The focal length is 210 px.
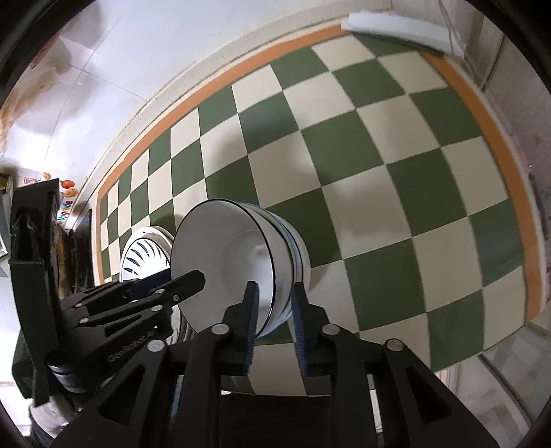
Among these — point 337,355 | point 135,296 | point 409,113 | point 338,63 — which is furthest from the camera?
point 338,63

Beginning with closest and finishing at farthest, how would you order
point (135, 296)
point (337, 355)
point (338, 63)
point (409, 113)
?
point (337, 355) < point (135, 296) < point (409, 113) < point (338, 63)

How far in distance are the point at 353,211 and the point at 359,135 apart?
86 millimetres

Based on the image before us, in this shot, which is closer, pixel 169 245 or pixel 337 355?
pixel 337 355

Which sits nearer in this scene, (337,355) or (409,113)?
(337,355)

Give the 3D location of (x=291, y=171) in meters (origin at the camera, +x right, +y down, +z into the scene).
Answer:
(0.018, -0.071, 0.232)

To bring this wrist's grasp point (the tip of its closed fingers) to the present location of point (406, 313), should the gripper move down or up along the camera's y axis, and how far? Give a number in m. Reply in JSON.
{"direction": "down", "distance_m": 0.042}

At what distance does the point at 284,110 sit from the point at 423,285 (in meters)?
0.258

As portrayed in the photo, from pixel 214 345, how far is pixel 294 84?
0.992 feet

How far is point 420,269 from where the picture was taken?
169 mm

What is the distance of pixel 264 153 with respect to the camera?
248 mm

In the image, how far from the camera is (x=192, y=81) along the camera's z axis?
1.026ft

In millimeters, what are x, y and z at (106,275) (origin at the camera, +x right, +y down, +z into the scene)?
(-440, 108, 421)

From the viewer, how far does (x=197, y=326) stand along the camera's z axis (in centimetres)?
18.4

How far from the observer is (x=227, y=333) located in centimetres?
7.3

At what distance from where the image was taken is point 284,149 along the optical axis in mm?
237

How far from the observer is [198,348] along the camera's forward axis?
63mm

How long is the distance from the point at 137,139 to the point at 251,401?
56.9 cm

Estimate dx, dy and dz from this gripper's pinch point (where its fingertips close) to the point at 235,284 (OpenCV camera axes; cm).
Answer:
(-4.5, 1.9, 10.2)

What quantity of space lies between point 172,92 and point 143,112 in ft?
0.266

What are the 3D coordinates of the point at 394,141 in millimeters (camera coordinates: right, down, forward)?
(128, -99, 185)

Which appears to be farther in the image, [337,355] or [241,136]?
[241,136]

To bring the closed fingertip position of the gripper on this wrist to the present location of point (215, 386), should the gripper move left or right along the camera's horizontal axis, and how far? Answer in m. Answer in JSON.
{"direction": "left", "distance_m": 0.019}

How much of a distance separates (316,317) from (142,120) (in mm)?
509

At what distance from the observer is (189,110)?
12.58 inches

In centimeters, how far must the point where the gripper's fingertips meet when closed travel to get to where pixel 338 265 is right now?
9.8

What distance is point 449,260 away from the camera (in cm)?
15.7
